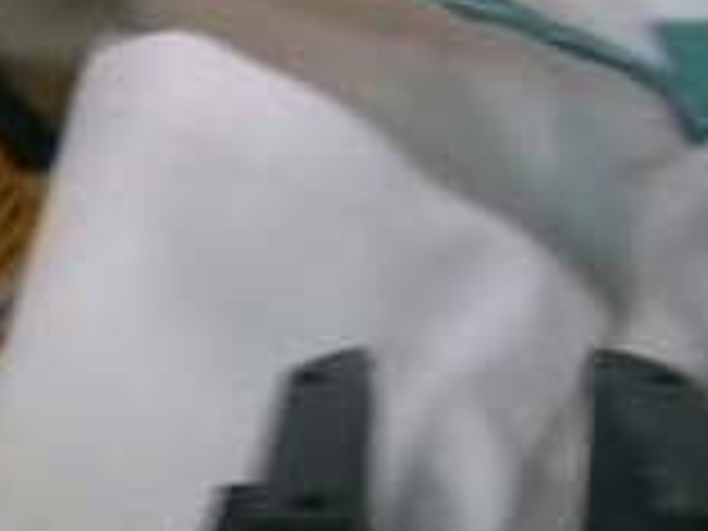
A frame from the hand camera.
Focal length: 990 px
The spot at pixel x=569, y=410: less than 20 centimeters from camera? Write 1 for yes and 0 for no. 1
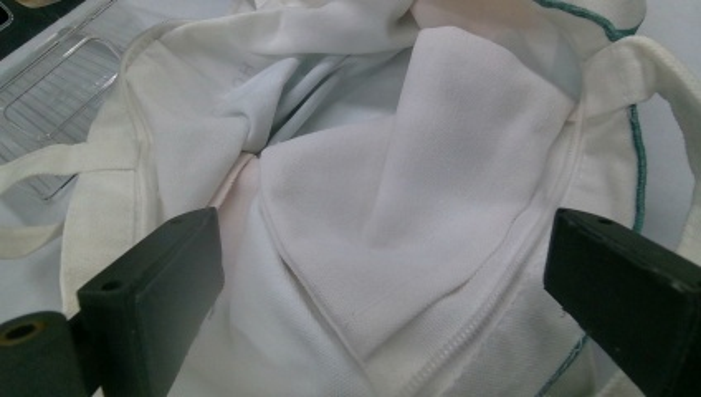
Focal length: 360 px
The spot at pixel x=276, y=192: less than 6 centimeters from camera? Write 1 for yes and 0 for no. 0
